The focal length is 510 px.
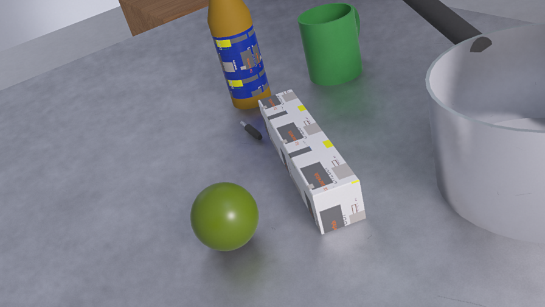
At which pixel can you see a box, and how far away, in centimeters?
(312, 162), 43.9 centimeters

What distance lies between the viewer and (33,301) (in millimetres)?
438

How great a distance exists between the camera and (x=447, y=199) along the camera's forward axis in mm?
417

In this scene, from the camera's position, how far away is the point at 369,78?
2.079 feet

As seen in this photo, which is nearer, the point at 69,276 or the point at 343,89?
the point at 69,276

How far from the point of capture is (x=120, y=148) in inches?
24.88

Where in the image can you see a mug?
(331, 43)

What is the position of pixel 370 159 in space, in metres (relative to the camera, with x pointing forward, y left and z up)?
(0.494, -0.094, -0.006)

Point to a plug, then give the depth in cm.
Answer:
(252, 131), 57.6 cm

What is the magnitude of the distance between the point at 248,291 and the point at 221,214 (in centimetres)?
6.2

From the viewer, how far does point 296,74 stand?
69.1 cm

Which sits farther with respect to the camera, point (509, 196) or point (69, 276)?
point (69, 276)

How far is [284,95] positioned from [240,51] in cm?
8.7

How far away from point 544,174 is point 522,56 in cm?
16.4

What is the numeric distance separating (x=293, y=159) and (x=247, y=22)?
21.6 cm

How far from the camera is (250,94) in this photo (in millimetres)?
630

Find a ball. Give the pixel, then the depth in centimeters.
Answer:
(224, 216), 39.9 centimeters

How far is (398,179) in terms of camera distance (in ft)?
1.51

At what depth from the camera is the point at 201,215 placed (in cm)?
40.5

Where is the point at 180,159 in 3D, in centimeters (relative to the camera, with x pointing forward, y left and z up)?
(57.8, 10.4, -0.6)

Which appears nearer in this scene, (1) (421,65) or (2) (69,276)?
(2) (69,276)
